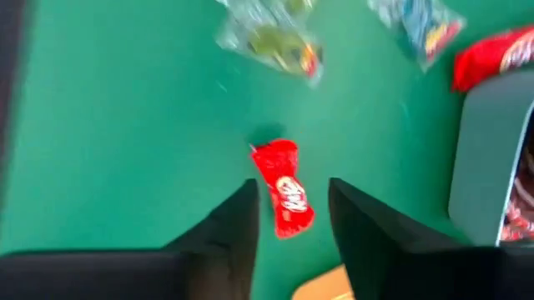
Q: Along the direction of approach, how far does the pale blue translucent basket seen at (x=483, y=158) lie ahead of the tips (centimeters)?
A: 8.1 cm
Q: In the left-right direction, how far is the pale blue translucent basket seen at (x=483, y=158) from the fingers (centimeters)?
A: 14.5 cm to the right
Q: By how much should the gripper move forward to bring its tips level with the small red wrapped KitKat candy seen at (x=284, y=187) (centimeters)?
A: 6.8 cm
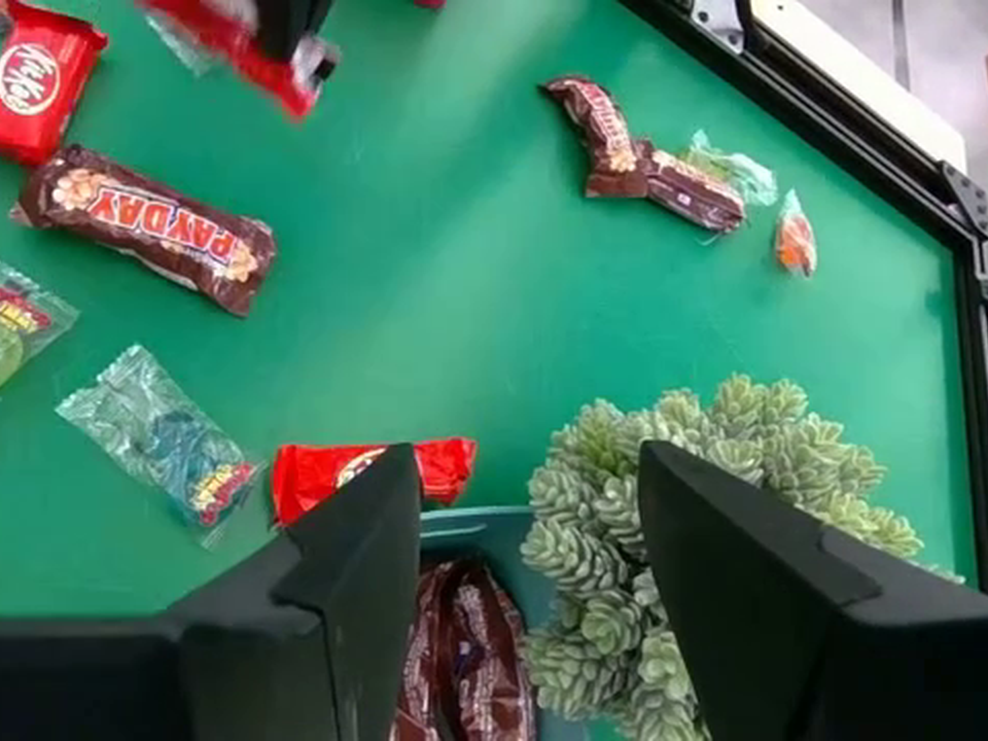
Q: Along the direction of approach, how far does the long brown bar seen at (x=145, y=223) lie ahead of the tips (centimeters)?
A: 17.0 cm
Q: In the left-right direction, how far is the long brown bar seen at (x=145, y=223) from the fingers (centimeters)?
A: 13.6 cm to the left
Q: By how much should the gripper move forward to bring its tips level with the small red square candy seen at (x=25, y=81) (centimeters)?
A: 19.9 cm
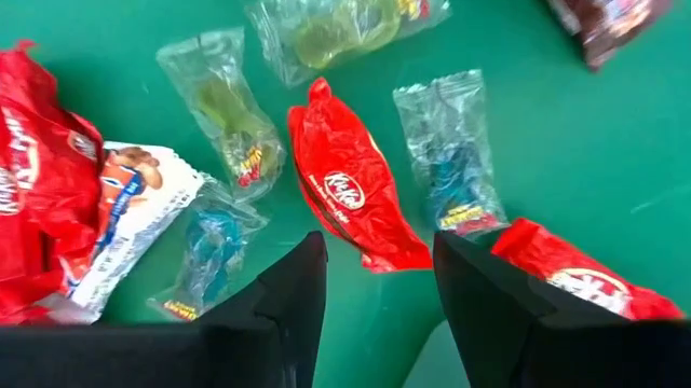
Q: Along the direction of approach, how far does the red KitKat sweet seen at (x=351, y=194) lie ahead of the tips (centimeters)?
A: 3.8 cm
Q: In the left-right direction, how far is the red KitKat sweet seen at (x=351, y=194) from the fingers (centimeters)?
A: 0.8 cm to the left
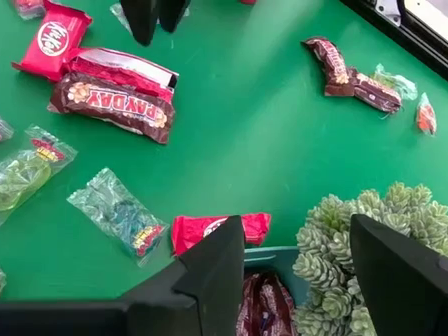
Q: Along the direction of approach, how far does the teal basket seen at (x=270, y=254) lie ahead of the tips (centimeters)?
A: 11.4 cm
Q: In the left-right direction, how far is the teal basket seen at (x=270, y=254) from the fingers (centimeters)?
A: 0.6 cm to the left
